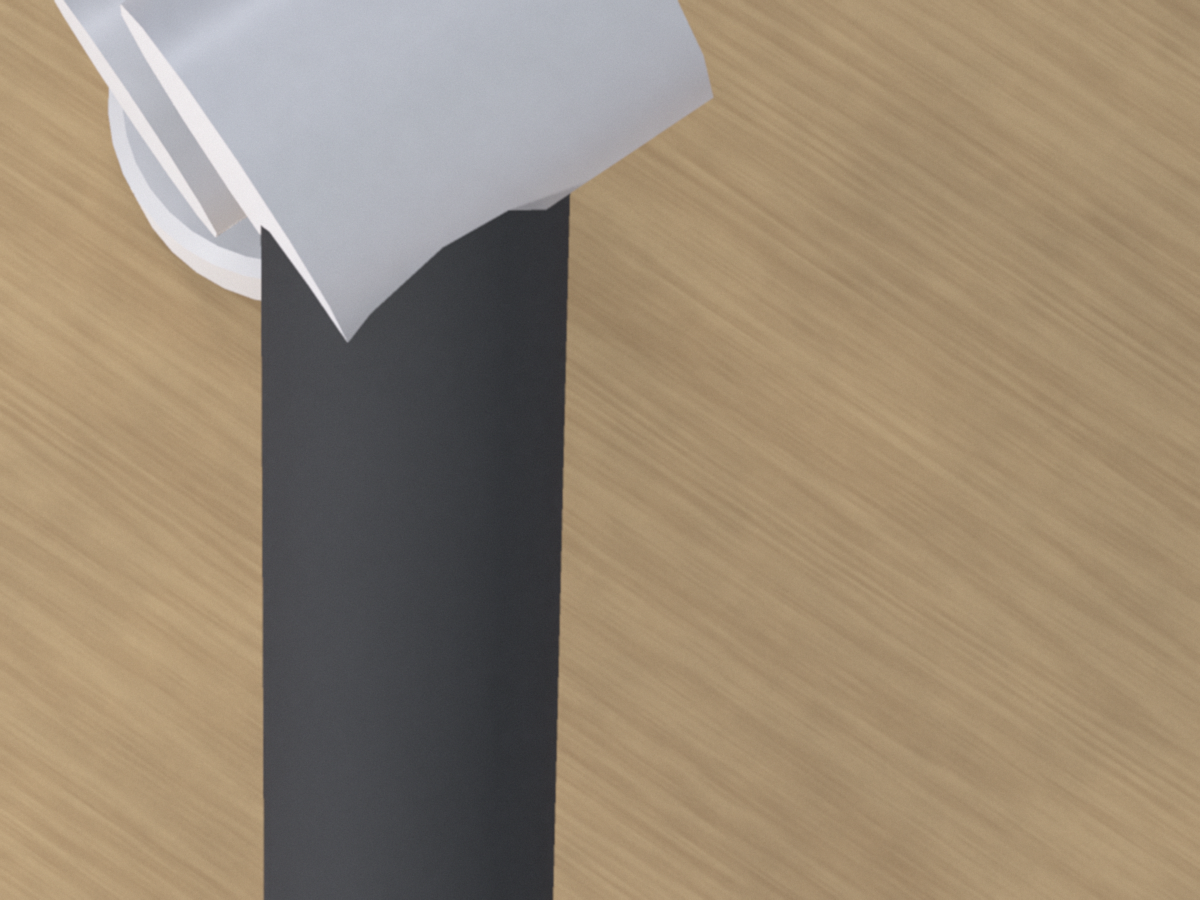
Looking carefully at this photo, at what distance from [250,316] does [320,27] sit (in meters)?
0.326

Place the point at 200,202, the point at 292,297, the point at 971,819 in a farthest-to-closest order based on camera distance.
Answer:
1. the point at 971,819
2. the point at 200,202
3. the point at 292,297

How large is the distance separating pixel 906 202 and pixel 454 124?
33.8 centimetres

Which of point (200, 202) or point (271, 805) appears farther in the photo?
point (200, 202)

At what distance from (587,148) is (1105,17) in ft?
1.134

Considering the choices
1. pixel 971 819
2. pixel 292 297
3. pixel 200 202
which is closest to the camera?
pixel 292 297

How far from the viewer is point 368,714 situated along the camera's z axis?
65.5cm

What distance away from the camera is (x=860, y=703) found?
35.85 inches

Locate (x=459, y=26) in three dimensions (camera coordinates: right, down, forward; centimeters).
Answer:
(-2.4, -7.1, 60.9)

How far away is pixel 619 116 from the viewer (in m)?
0.627

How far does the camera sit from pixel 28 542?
91.9 cm

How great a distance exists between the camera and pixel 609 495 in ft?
3.019

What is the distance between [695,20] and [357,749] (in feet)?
1.103

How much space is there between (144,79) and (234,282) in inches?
4.78

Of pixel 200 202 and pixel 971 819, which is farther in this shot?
pixel 971 819

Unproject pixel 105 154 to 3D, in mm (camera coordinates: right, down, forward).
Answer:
(-128, -77, 936)

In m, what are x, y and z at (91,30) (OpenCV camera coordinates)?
(-0.113, -0.093, 0.801)

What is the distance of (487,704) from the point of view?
659 mm

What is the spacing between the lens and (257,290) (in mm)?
914

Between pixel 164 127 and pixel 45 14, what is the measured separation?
0.511ft

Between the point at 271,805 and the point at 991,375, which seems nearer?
the point at 271,805

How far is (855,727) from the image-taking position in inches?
35.81

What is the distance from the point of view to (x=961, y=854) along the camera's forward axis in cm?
90.4
